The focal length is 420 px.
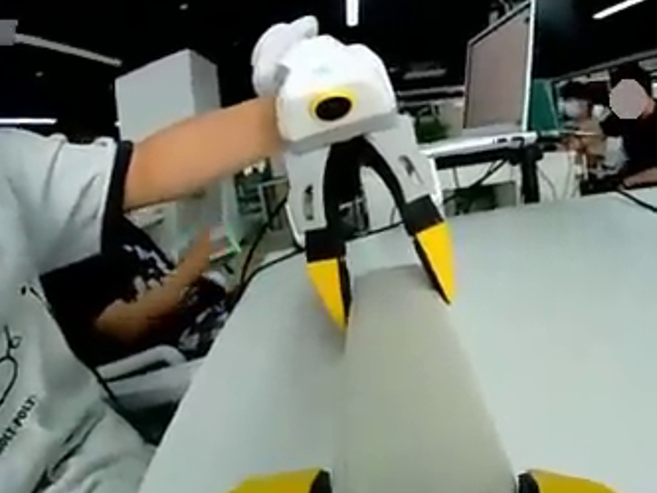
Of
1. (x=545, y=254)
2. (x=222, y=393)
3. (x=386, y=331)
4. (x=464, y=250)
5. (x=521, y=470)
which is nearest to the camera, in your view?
(x=521, y=470)

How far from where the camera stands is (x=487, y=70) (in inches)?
29.65

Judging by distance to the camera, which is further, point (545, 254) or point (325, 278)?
point (545, 254)

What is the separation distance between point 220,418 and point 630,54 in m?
5.97

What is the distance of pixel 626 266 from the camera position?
0.30m

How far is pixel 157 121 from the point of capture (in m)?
4.38

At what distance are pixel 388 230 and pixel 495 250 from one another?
253 mm

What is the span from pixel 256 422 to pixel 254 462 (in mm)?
34

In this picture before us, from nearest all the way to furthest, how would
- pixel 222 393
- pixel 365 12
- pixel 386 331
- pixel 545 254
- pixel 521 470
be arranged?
pixel 521 470 → pixel 386 331 → pixel 222 393 → pixel 545 254 → pixel 365 12

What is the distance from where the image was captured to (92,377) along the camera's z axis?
12.93 inches

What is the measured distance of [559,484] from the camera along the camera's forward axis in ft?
0.26

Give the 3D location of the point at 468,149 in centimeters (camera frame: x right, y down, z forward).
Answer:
(21.4, -15.7, 62.2)

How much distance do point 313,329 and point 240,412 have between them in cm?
11.1

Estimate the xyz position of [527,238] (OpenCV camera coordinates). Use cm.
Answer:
(23.3, -1.2, 45.4)

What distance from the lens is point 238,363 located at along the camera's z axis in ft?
0.96

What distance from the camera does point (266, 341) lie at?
1.051ft

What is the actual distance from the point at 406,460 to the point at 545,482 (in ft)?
0.15

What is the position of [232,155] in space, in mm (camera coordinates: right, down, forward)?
(-91, -84, 375)

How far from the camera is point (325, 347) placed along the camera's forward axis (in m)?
0.29

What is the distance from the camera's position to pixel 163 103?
14.252 feet

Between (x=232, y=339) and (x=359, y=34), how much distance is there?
213.98 inches

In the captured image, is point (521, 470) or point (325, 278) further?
point (325, 278)
